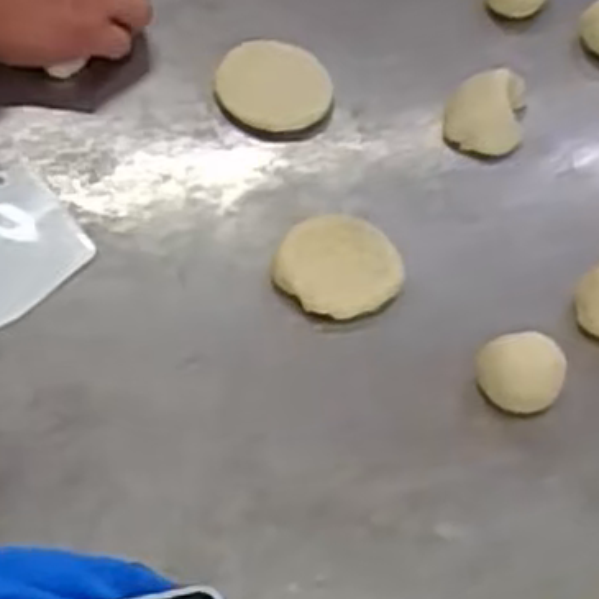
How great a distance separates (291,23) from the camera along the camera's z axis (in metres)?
0.868

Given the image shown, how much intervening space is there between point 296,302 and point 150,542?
0.594 feet

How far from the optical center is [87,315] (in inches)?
27.07

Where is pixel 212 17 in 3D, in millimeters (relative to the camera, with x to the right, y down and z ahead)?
(-63, -202, 857)

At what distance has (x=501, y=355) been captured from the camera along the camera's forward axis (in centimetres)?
65.6

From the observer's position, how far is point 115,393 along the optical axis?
658 mm

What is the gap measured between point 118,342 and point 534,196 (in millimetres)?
294

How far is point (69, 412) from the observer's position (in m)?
0.643

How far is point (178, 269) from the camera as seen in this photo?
715 mm

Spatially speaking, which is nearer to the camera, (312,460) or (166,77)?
(312,460)

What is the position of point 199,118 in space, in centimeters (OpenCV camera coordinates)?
(-6.8, -12.0, 78.9)

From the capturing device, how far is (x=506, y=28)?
35.03 inches

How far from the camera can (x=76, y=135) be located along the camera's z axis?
0.775 m

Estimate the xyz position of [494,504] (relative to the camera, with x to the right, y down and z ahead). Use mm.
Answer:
(106, 112, 623)

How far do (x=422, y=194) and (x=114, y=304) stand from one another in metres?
0.217

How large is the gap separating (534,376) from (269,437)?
0.153 metres

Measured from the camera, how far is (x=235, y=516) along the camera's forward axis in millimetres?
618

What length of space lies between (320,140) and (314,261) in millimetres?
115

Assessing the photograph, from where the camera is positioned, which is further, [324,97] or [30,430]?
[324,97]

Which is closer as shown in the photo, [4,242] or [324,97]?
[4,242]

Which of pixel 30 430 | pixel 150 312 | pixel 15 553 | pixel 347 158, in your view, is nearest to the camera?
pixel 15 553

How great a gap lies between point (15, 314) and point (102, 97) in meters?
0.209

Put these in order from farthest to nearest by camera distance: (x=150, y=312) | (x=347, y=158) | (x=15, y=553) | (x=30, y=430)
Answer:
(x=347, y=158) > (x=150, y=312) > (x=30, y=430) > (x=15, y=553)
